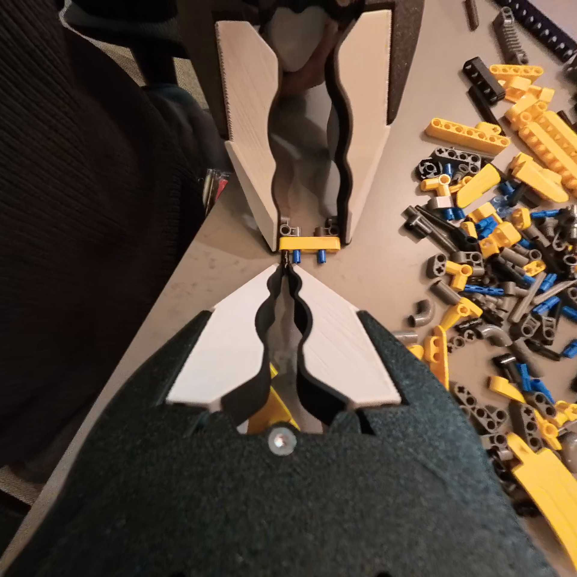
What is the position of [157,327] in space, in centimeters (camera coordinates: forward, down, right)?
(14.8, 2.4, -8.1)

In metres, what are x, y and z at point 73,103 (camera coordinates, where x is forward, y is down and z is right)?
(0.145, -0.111, -0.129)

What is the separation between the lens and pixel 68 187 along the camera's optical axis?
0.148m

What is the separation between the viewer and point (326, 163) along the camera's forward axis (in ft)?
0.564

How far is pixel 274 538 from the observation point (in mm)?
40

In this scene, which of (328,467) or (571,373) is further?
(571,373)

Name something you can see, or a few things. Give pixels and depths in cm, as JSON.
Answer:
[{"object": "black pin", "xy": [285, 257], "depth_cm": 15.5}]

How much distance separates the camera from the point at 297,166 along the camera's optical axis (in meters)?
0.171

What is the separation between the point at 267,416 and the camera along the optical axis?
134 millimetres

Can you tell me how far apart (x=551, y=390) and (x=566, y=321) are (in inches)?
1.77

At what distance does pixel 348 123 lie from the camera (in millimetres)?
119

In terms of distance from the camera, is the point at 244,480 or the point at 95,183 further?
the point at 95,183

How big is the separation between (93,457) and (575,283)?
0.250 m

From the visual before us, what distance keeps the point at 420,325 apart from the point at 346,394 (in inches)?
4.07

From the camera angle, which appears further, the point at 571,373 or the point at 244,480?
the point at 571,373

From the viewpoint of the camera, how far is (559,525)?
0.120m

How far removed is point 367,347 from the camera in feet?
0.262

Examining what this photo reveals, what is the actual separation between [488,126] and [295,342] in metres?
0.202
